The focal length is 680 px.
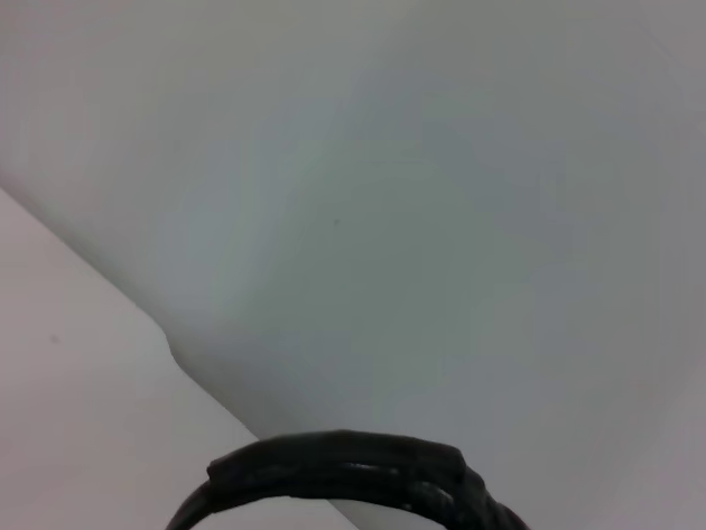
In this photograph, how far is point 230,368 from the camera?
54.3 cm

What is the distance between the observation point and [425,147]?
469 millimetres

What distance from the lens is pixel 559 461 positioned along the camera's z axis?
426 millimetres

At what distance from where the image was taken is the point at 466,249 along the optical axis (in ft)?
1.49

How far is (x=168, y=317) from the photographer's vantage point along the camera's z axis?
574 millimetres

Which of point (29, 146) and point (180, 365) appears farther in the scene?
point (29, 146)

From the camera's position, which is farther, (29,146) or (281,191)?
(29,146)

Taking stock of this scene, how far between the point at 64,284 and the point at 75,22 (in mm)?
245

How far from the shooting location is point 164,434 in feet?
1.46

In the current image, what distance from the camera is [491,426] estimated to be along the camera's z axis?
0.45 m

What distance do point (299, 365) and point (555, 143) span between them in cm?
24.3

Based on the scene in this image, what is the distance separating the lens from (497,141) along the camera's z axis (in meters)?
0.45

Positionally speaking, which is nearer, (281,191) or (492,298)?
(492,298)

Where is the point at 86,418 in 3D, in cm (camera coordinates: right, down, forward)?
(-16.5, 9.5, 42.5)

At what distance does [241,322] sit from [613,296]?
0.28 meters

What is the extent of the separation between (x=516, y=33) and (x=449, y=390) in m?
0.24

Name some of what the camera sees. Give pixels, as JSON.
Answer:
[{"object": "handle", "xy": [352, 473]}]

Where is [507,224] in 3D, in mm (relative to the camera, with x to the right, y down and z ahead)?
(100, -26, 441)
